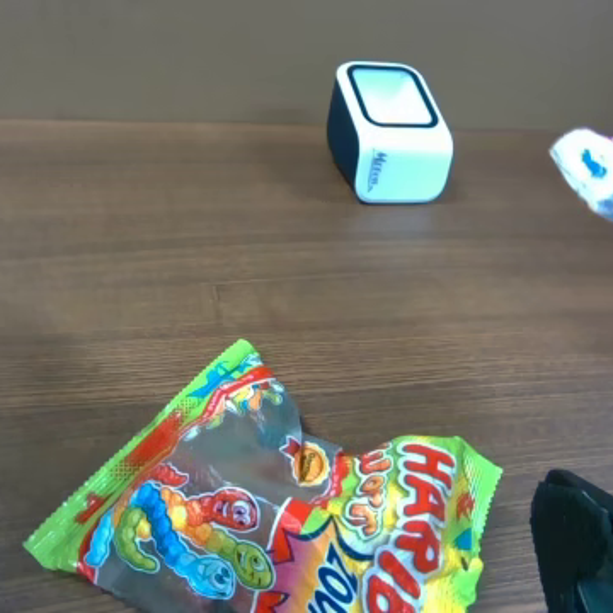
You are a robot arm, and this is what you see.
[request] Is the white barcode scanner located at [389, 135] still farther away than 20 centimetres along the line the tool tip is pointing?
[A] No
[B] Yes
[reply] B
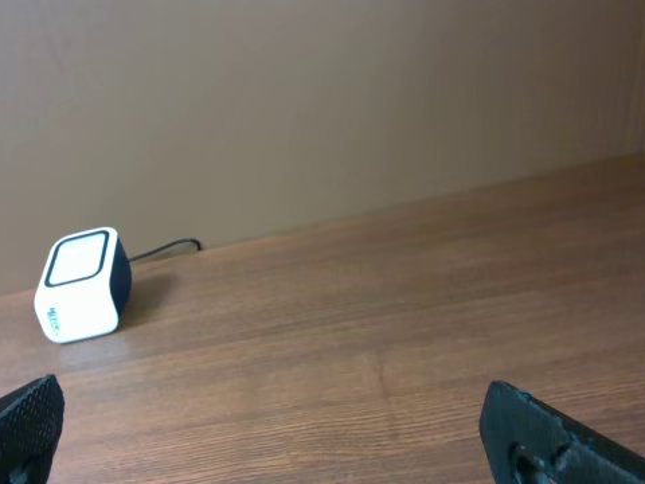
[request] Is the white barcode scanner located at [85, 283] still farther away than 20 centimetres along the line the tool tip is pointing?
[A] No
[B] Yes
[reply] B
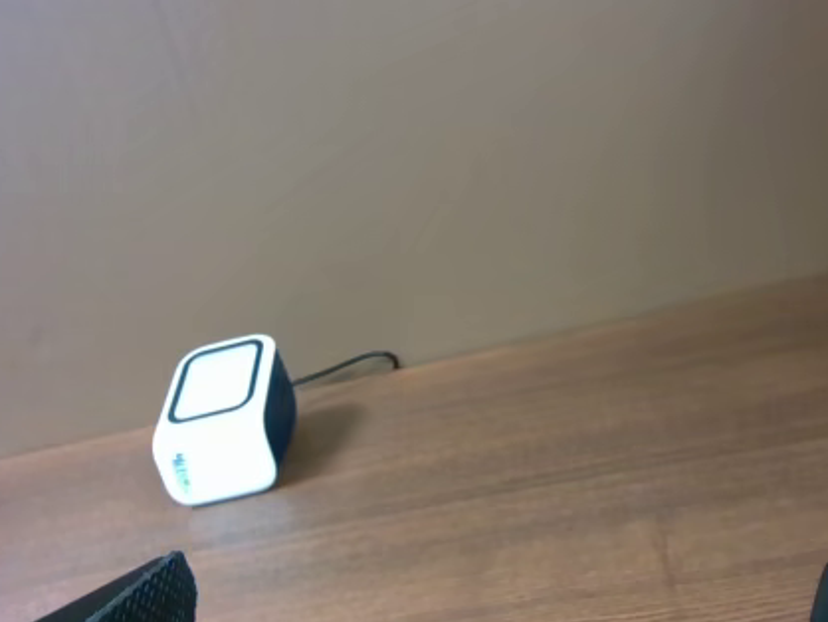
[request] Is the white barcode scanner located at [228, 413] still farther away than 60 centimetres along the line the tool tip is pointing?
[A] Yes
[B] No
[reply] B
